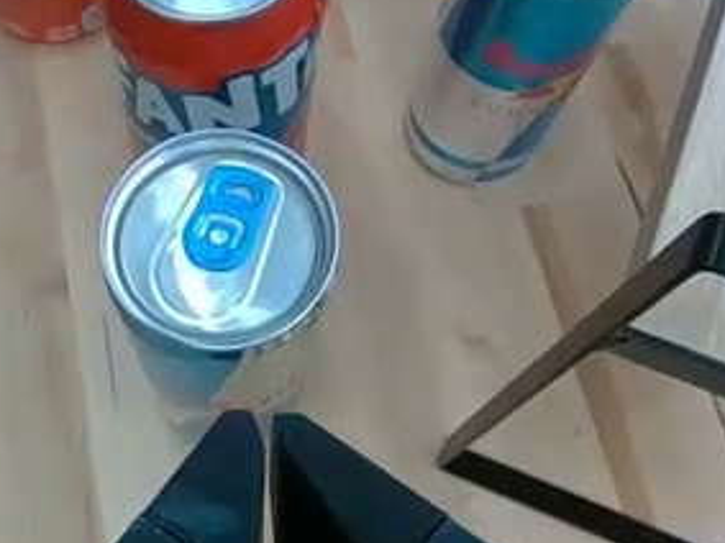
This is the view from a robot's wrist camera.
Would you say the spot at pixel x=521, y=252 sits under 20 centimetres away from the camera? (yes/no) No.
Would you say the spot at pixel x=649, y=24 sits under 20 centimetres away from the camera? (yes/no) No.
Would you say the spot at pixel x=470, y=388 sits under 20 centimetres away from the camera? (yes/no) No.
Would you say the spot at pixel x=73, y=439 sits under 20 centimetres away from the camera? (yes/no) No.
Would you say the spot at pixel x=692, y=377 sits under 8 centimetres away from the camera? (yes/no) No.
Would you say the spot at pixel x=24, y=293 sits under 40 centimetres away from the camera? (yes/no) Yes.
